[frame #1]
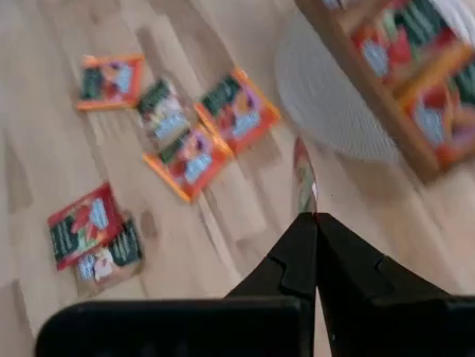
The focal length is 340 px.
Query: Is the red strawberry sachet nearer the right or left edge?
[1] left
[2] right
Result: [1]
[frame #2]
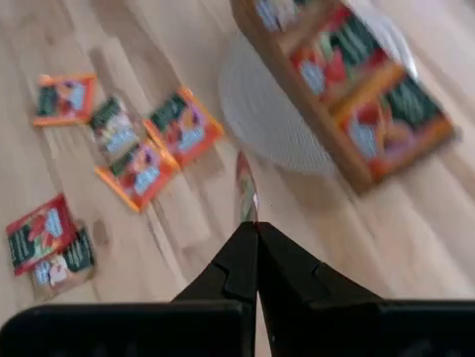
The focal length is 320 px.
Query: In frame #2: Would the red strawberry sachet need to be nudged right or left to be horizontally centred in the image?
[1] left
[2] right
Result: [2]
